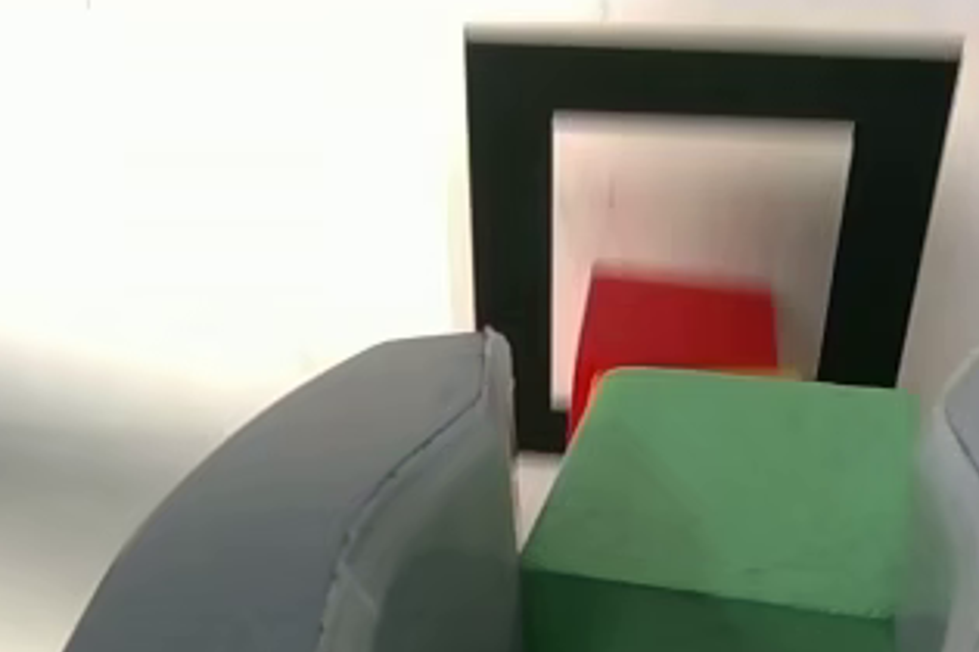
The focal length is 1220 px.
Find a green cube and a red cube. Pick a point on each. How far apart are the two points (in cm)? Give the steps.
Green cube: pixel (725, 597), depth: about 11.1 cm
Red cube: pixel (675, 318), depth: about 25.5 cm
Offset in the image plane: about 4.5 cm
Depth offset = 25.5 - 11.1 = 14.4 cm
Total distance = sqrt(offset in the image plane^2 + depth offset^2) = sqrt(4.5^2 + 14.4^2) = 15.1 cm
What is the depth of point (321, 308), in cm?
28.7
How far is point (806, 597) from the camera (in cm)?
11.0
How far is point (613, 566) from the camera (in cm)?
11.5
